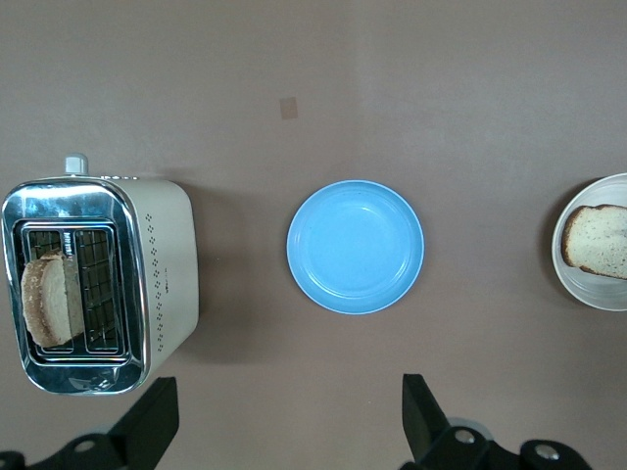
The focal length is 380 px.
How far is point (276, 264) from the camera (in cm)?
58.6
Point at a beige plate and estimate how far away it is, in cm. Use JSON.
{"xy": [588, 290], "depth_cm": 55.7}
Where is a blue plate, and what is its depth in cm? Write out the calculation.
Position in the image: (355, 247)
Edge pixels: (286, 247), (424, 247)
Span in the image = 424 - 286 = 138 px
Physical span ≈ 20.1 cm
Depth = focal length × physical span / span in the image = 380 × 20.1 / 138 = 55.3 cm
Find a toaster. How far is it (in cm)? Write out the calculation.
Position in the image: (148, 264)
Edge pixels: (91, 176), (116, 393)
Span in the image = √((116 - 91)² + (393 - 176)²) = 218 px
Physical span ≈ 24.7 cm
Depth = focal length × physical span / span in the image = 380 × 24.7 / 218 = 43.1 cm
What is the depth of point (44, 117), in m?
0.571
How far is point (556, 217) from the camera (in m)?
0.555
